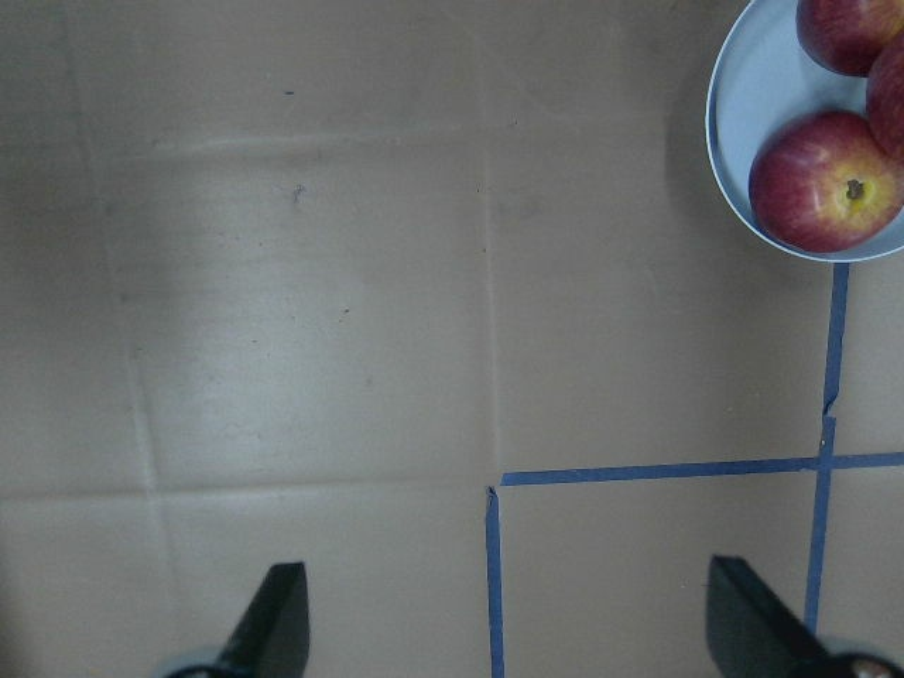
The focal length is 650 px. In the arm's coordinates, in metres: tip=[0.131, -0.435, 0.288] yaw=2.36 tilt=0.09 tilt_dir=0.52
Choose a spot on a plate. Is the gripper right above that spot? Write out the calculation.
Plate: pixel (742, 134)
Going straight down, the gripper lands at: (483, 348)
Error right in the image ≈ 0.163 m
Error up in the image ≈ 0.137 m
Image right, in the arm's axes = (cos(yaw), sin(yaw)) = (cos(2.36), sin(2.36)) = (-0.710, 0.704)
Image up, in the arm's axes = (-sin(yaw), cos(yaw)) = (-0.704, -0.710)
Move = error right × image right + error up × image up = 0.163 × (-0.710, 0.704) + 0.137 × (-0.704, -0.710) = (-0.212, 0.017) m
Target = tip + move = (0.131, -0.435) + (-0.212, 0.017) = (-0.081, -0.418) m
Distance to move = √((-0.212)² + 0.017²) = 0.213 m
Lined up (within 0.02 m)? 0.213 ≥ 0.02, so no
